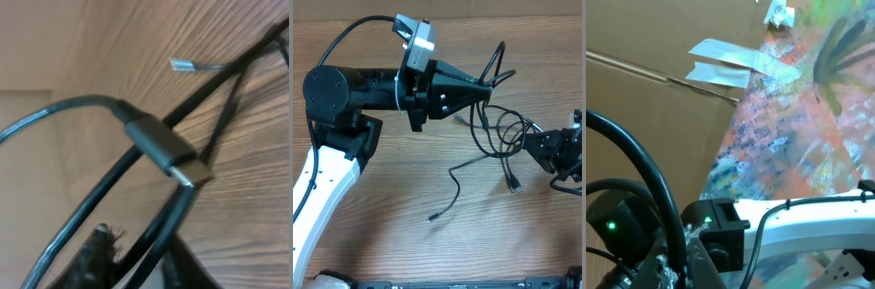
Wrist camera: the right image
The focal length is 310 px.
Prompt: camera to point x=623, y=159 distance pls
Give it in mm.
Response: Roughly 853 mm.

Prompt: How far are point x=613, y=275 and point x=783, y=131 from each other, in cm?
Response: Roughly 76.0 cm.

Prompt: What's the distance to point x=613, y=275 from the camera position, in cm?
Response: Roughly 31.4 cm.

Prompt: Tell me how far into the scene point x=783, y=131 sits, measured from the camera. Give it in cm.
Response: Roughly 99.6 cm.

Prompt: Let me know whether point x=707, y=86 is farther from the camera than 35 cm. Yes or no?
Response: Yes.

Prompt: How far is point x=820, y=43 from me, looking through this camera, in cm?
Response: Roughly 93.4 cm.

